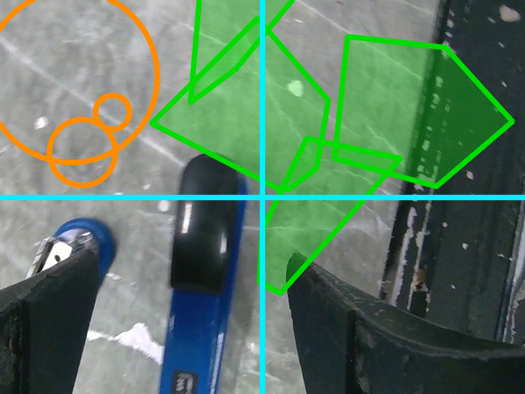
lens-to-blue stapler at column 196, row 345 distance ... 7.1in.
